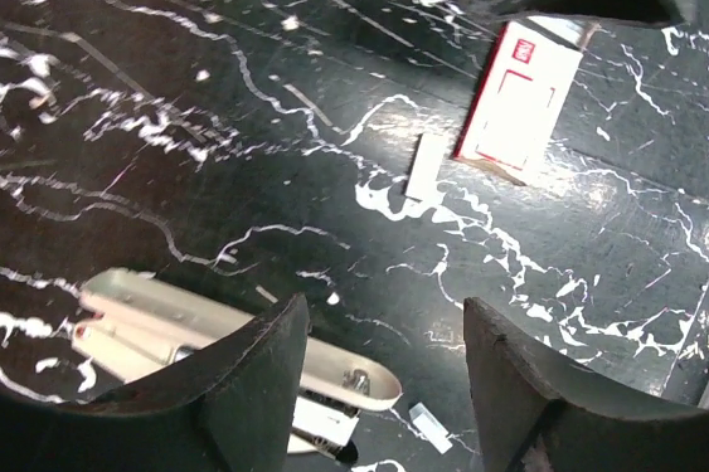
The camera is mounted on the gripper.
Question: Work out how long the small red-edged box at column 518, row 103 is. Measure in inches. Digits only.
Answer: 2.7

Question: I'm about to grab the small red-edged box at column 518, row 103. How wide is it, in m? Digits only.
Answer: 0.040

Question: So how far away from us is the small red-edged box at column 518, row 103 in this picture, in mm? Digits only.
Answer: 236

